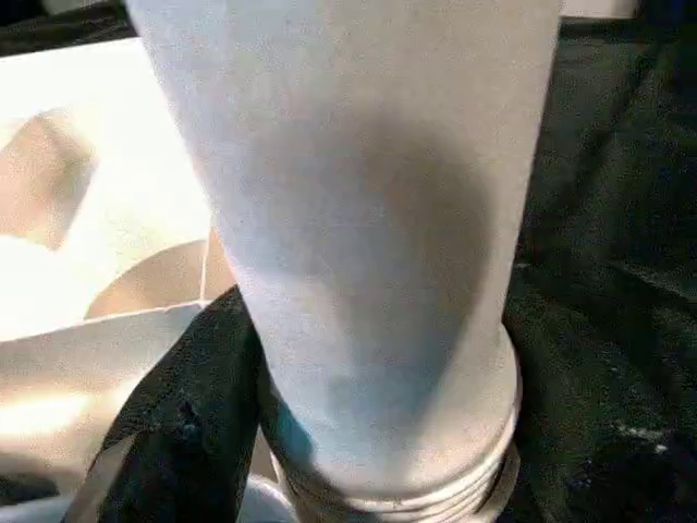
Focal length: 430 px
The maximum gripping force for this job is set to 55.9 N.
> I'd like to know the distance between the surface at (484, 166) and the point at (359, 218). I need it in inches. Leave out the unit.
0.6
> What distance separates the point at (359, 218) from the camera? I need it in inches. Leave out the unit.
1.8
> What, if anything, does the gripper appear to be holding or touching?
A pale, tapered, cup-like object.
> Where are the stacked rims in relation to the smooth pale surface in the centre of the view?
The stacked rims are below the smooth pale surface in the view.
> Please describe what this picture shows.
The picture is a close view of a pale, smooth, tapered object resembling a stack of cups with ridged rims at its lower end, with dark material on both sides and a brightly lit pale area to the left.
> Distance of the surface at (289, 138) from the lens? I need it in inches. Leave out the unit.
1.7
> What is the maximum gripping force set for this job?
The maximum gripping force is set to 55.9 N.
